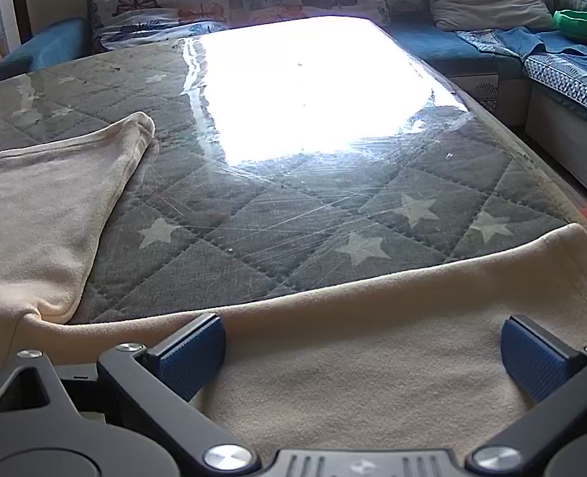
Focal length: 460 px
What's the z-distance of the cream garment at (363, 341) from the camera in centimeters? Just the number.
16.0
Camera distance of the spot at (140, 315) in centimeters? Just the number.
18.2
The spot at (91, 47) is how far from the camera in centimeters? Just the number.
167.5
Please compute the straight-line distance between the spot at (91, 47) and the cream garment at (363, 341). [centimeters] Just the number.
193.6
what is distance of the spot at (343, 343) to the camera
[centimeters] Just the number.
16.1
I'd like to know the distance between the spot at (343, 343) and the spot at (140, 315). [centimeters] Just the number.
8.4
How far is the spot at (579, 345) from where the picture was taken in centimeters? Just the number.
14.2
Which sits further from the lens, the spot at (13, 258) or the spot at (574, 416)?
spot at (13, 258)
